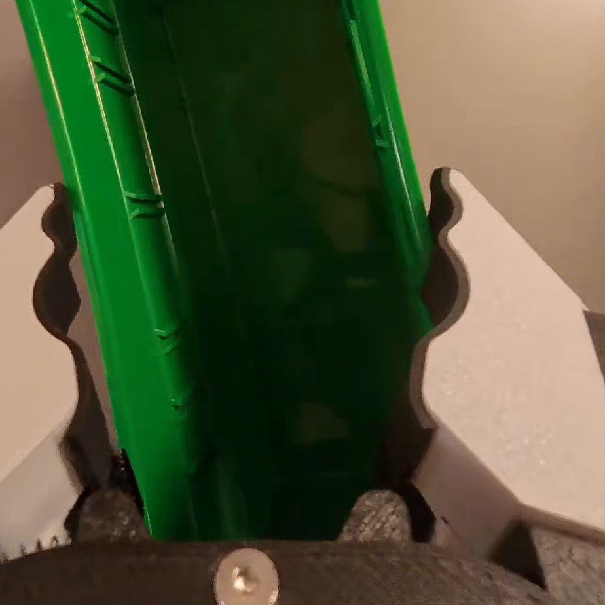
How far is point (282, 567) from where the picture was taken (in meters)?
0.056

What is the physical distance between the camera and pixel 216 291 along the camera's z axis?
0.219 meters

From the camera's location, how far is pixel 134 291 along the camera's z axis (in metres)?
0.158

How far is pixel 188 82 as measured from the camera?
21.4cm

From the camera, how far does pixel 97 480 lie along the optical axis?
0.260ft

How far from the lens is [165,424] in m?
0.169

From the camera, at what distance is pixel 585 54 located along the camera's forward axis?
0.273 meters
